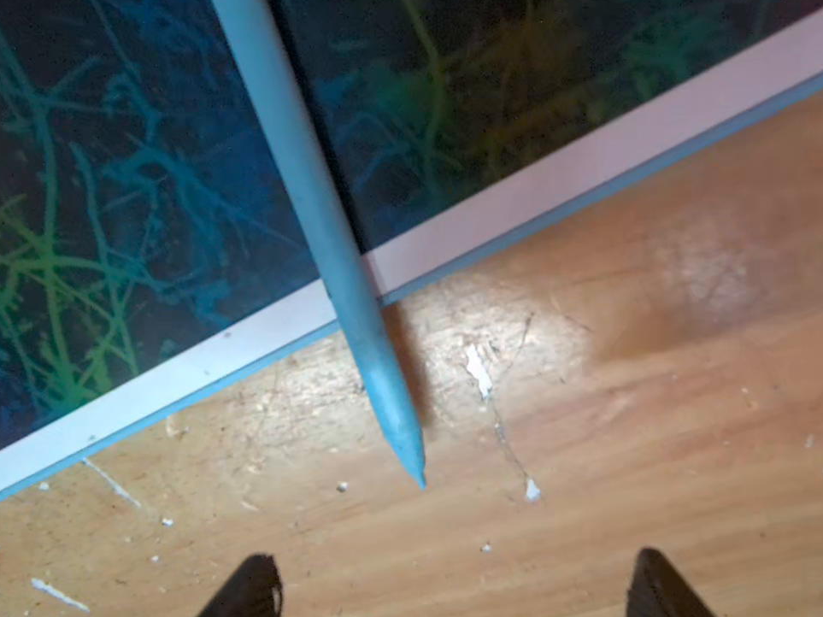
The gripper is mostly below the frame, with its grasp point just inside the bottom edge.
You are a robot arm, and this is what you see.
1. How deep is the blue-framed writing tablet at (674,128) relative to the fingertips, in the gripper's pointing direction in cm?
4.3
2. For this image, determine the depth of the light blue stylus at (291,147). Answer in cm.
10.9
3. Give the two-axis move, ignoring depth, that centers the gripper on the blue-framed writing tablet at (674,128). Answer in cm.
right: 3.9, then up: 6.1
